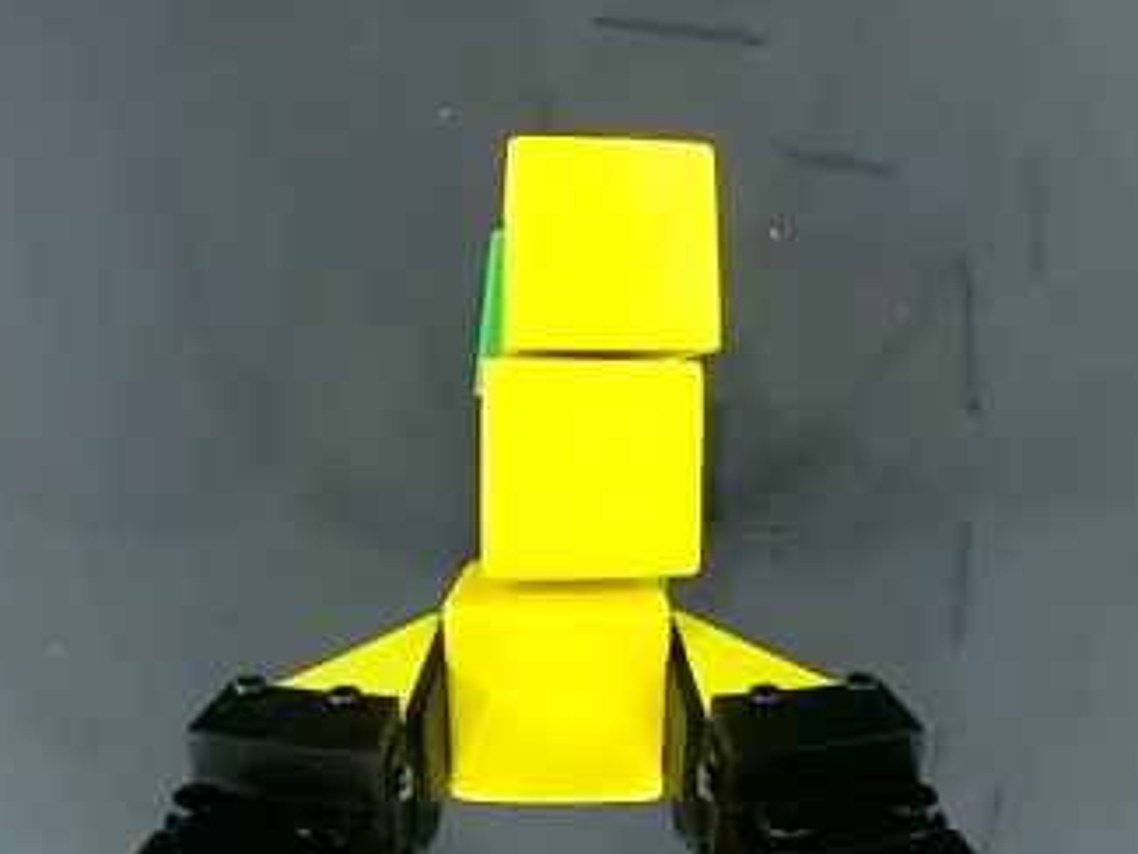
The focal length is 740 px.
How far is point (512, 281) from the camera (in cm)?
9.9
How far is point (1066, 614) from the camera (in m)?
0.200
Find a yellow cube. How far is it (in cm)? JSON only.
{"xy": [611, 215], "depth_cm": 10.1}
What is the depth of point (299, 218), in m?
0.182
